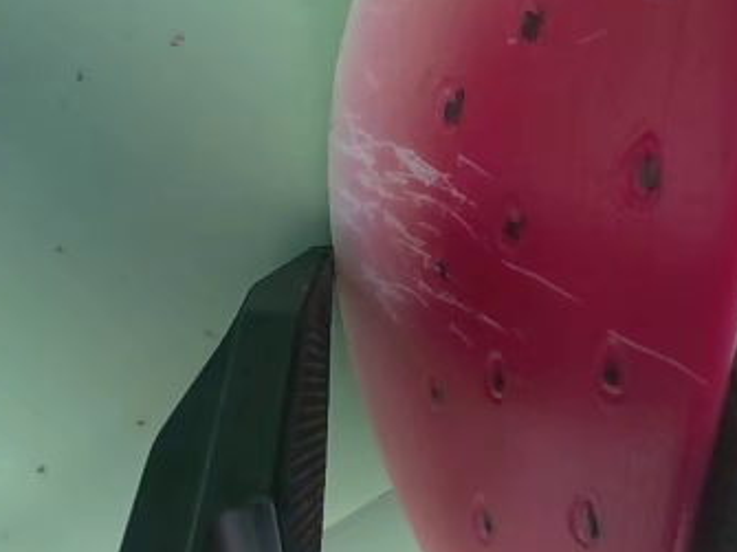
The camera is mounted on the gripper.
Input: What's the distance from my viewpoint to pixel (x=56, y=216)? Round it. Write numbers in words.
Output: twelve centimetres
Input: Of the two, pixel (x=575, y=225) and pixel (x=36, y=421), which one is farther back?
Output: pixel (x=36, y=421)
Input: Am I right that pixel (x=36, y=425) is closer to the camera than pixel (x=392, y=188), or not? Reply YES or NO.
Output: NO
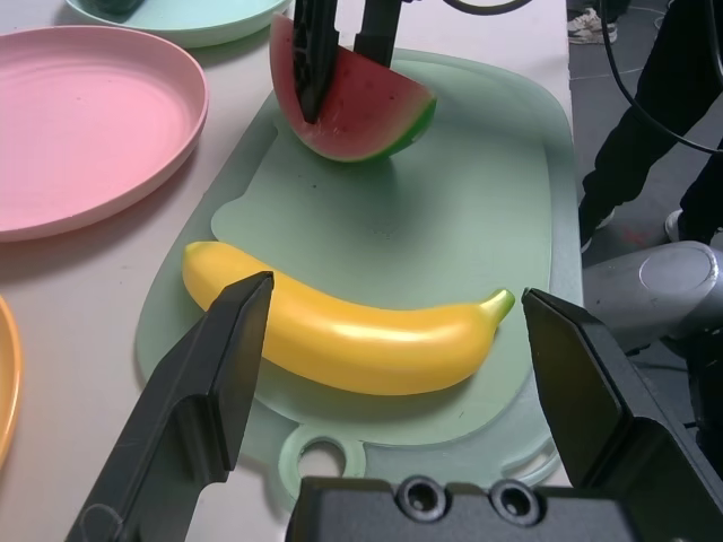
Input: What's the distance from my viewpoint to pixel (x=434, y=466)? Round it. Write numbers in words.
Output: nineteen centimetres
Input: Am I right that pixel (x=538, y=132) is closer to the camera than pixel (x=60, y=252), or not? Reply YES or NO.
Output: NO
